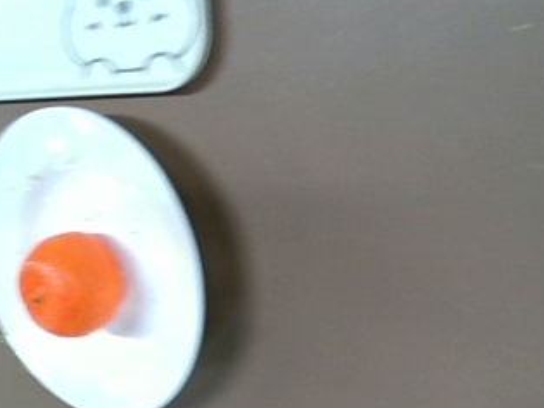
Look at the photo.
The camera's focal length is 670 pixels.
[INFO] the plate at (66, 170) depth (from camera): 48.8 cm
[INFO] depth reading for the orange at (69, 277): 45.0 cm
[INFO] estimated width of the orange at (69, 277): 7.2 cm
